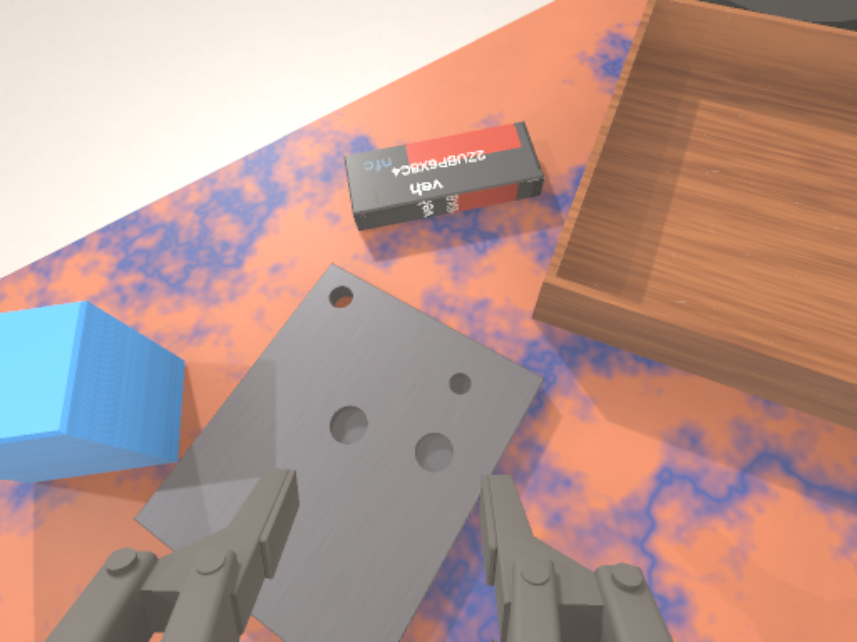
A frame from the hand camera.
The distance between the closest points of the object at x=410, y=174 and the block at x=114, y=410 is 9 centimetres.
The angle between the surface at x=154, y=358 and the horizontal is 90 deg.
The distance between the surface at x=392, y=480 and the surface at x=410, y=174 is 13 centimetres.
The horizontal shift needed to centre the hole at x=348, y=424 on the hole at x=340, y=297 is 5 centimetres.
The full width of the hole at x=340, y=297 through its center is 1 centimetre.
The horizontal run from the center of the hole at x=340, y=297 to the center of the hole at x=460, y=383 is 6 centimetres.
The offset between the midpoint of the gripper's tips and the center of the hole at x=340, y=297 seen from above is 8 centimetres.
